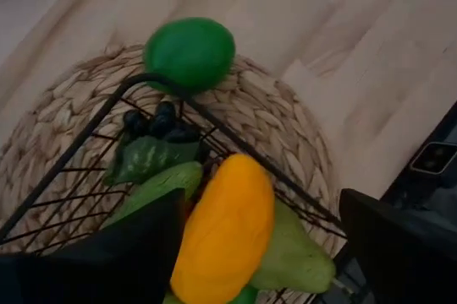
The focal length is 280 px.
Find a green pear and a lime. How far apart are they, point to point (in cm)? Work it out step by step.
Green pear: at (296, 268), depth ≈ 20.5 cm
Lime: at (189, 51), depth ≈ 23.3 cm
Gap across the image ≈ 19.5 cm
Depth gap = 23.3 - 20.5 = 2.8 cm
Distance = √(gap across the image² + depth gap²) = √(19.5² + 2.8²) = 19.7 cm
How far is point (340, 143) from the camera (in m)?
0.335
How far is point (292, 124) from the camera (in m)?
0.312
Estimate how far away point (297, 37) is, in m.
0.319
